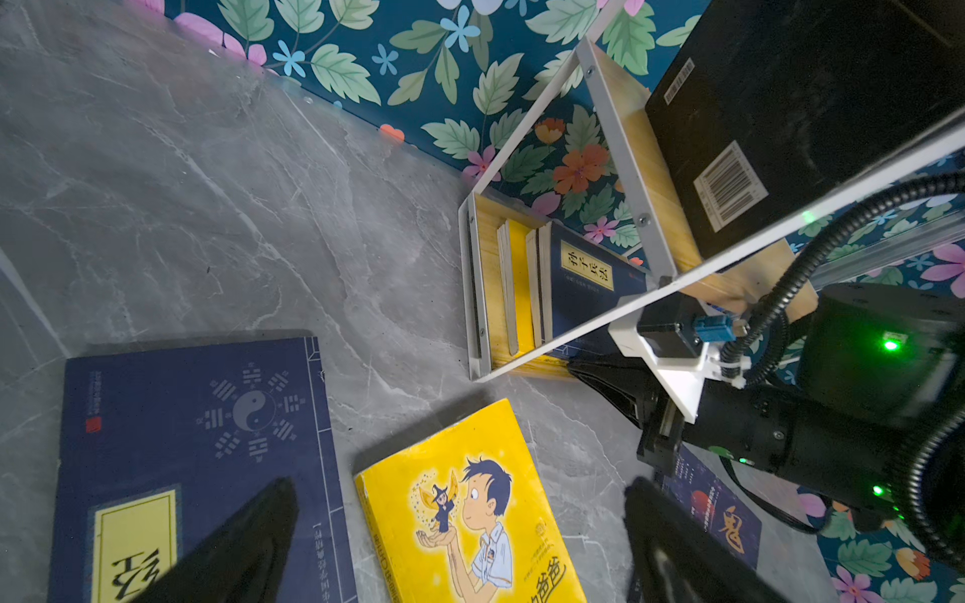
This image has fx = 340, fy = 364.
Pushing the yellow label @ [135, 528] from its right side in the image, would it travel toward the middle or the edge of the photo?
The edge
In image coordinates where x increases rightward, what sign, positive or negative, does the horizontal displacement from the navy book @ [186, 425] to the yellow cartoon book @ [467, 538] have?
Positive
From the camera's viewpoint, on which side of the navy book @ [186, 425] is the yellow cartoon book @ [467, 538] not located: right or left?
Left
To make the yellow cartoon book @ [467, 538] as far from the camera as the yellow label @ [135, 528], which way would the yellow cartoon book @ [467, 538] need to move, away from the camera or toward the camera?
Toward the camera
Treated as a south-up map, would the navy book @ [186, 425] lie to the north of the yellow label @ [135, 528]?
No
